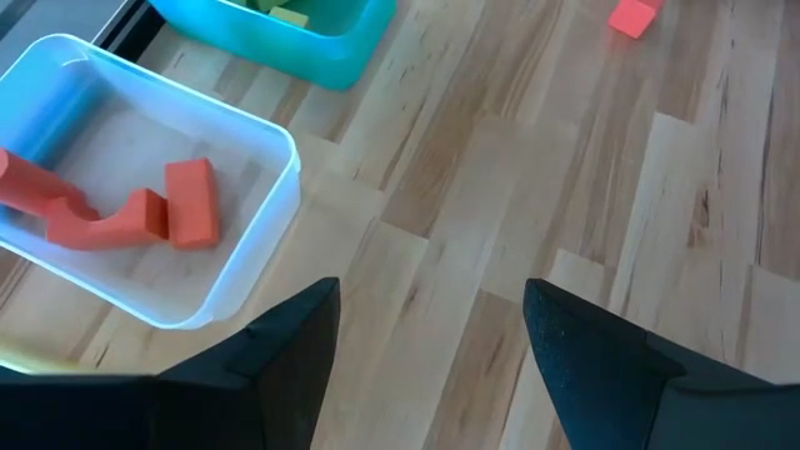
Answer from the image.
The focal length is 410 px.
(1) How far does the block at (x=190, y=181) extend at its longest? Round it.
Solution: 6 centimetres
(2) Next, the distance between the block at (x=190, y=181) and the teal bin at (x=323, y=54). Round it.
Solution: 13 centimetres
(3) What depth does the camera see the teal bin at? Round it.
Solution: 28 centimetres
